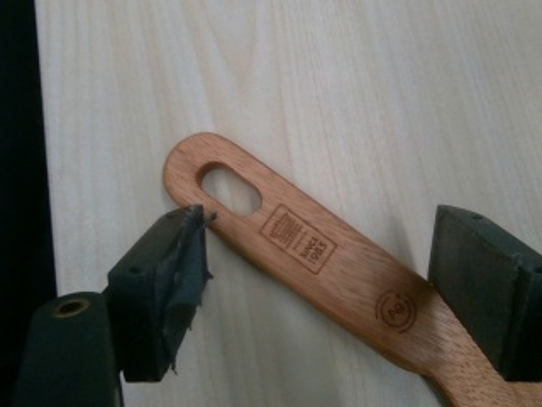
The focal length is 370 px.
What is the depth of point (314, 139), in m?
0.12
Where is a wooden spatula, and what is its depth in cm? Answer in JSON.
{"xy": [300, 243], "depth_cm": 10.5}
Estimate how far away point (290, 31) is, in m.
0.13
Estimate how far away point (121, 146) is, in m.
0.11
